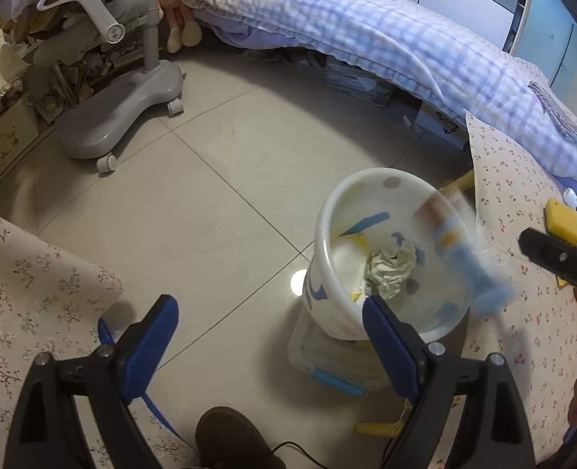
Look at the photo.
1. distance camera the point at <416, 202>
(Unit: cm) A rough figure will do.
27
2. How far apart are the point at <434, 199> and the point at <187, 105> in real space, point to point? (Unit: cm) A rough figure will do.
86
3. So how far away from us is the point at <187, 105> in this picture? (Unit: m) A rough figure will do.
0.77
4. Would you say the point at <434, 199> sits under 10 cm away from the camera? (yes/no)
No.
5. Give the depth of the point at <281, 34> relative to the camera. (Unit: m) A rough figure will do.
0.66
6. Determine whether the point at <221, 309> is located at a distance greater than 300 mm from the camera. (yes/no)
Yes.
